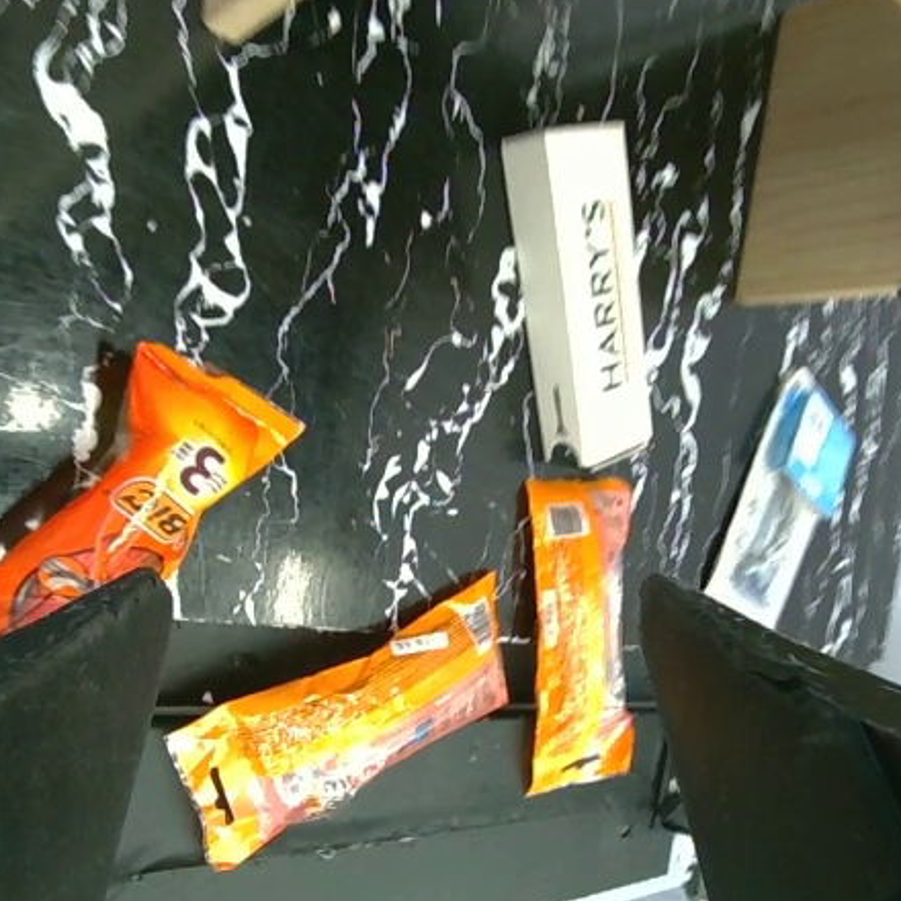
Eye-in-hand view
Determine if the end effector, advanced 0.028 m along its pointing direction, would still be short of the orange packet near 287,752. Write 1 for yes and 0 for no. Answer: 1
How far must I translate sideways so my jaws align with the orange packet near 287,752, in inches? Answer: Something like 2.2 in left.
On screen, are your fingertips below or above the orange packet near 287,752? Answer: In the 2D image, the fingertips are above the orange packet near 287,752.
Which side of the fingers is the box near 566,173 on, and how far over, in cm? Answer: Looks like 7.0 cm right.
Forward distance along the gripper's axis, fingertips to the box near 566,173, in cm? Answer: 28.0 cm or so.
